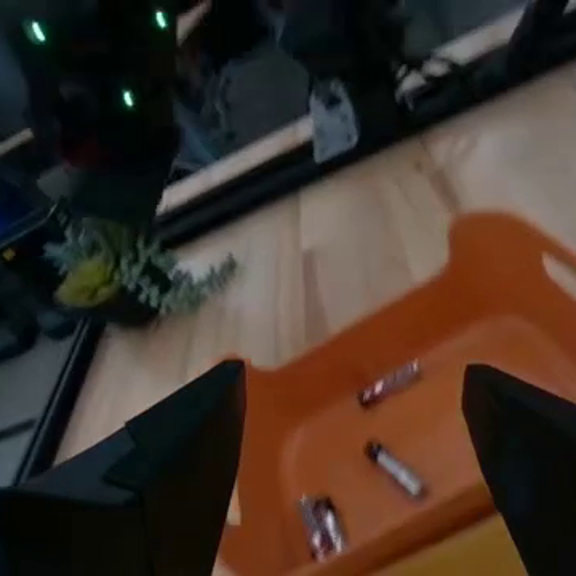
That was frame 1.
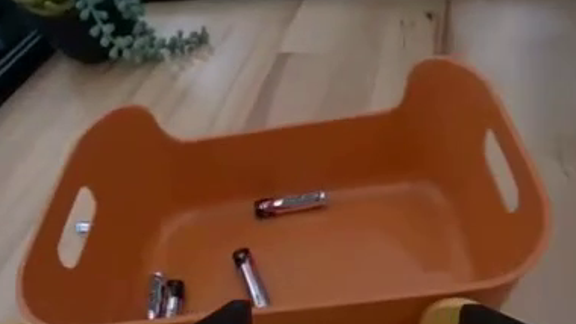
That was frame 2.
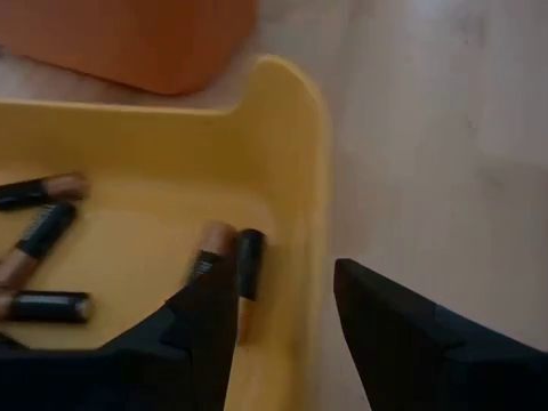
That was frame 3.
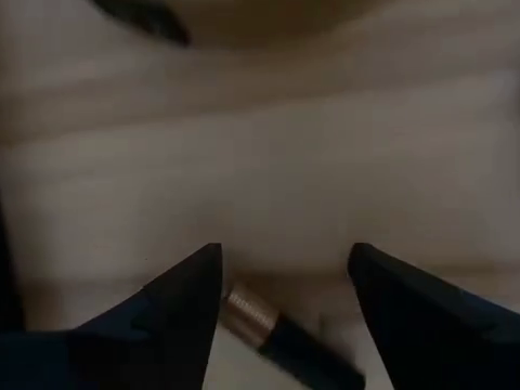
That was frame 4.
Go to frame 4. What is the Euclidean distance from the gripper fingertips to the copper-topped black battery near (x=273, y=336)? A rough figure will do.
0.02 m, roughly.

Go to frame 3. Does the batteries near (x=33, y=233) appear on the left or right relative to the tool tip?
The batteries near (x=33, y=233)? left.

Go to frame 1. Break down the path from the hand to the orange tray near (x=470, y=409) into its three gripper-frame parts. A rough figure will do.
I'd say 0.02 m right, 0.00 m down and 0.01 m back.

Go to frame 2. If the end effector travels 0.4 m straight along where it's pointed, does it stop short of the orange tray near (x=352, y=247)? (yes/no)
no

